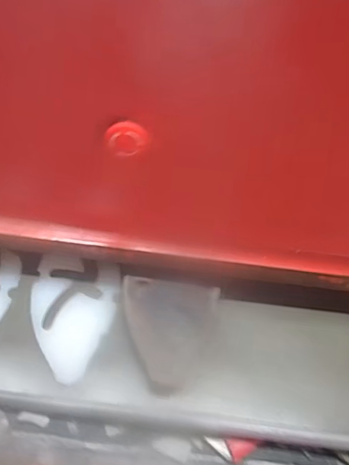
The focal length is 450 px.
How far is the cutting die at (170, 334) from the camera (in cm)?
52.5
